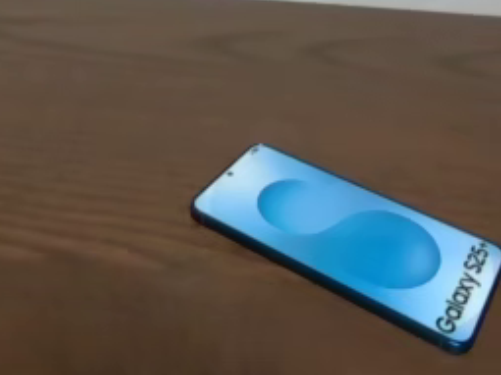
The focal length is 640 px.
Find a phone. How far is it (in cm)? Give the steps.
Position in the image: (415, 269)
Edge pixels: (223, 172), (488, 305)
Size in pixels = √((488 − 223)² + (305 − 172)²) = 297 px
Actual size ≈ 15.7 cm
Depth = focal length × actual size ÷ size in pixels = 640 × 15.7 ÷ 297 = 33.8 cm
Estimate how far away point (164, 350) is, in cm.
28.1
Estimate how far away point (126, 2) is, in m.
0.596
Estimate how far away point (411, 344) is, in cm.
29.1
